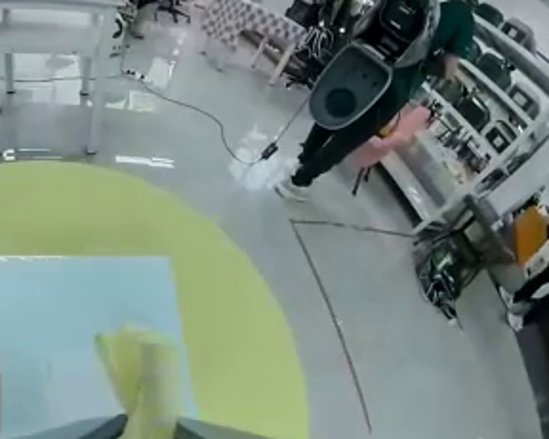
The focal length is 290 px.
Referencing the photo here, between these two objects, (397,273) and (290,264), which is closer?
(290,264)

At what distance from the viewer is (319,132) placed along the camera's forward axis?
2.046 m

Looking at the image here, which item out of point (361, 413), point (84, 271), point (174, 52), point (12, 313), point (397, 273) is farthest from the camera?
point (174, 52)

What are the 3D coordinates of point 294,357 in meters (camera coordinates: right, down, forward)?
(0.034, 0.171, 0.356)

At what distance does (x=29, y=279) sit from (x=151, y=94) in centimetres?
223.0

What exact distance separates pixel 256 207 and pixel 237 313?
1.417 m

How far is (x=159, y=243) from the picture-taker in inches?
13.42

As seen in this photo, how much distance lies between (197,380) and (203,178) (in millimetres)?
1490

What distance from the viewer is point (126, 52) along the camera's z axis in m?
2.411

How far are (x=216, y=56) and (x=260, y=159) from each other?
1.925 m

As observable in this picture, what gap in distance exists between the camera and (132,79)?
207.5 centimetres

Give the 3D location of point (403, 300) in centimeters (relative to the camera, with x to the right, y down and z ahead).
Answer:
(91.5, 51.8, 206.9)

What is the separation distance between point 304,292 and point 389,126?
1782mm

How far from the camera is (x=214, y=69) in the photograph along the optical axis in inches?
118.72

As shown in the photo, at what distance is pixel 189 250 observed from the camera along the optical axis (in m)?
0.361

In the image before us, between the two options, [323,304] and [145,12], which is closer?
[323,304]

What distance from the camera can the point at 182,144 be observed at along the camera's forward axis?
70.07 inches

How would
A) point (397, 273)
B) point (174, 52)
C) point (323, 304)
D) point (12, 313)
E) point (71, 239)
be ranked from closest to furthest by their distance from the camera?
point (12, 313) → point (71, 239) → point (323, 304) → point (397, 273) → point (174, 52)

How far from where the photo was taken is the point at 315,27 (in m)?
3.516

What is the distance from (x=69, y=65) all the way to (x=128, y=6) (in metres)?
1.609

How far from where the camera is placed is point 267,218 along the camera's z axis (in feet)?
5.709

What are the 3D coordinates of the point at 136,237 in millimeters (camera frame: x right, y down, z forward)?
(-166, 19, 327)

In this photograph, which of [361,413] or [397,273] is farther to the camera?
[397,273]
